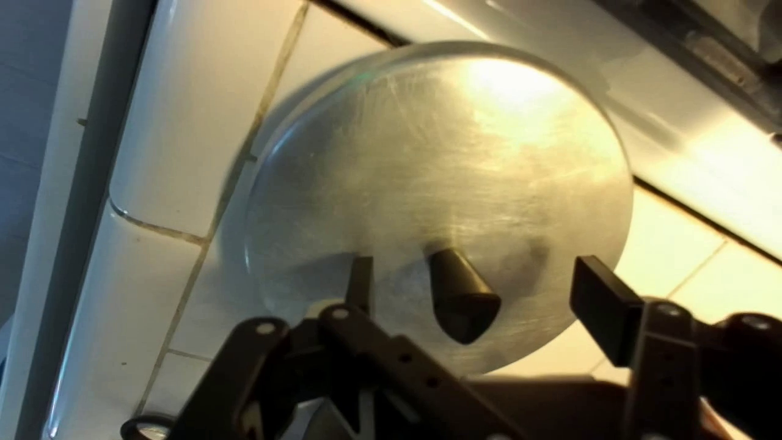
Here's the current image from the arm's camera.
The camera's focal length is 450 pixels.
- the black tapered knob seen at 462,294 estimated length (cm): 3.2
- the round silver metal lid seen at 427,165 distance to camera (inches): 5.9
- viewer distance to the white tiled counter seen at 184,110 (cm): 15.3
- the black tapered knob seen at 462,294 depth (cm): 14.5
